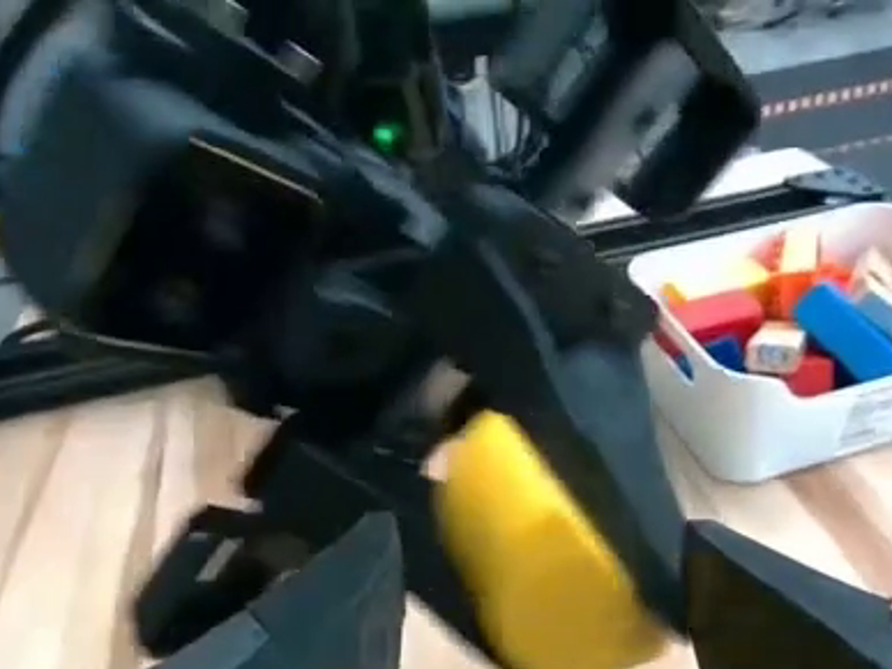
Compared to the yellow block near (570, 630), is the blue block near (830, 321) down or up on screen? Answer: up
Which way does the blue block near (830, 321) need to move relative to the camera to reach the yellow block near (570, 630), farther or closer? Answer: closer
From the camera's view, to reach the yellow block near (570, 630), which way must the blue block near (830, 321) travel horizontally? Answer: left
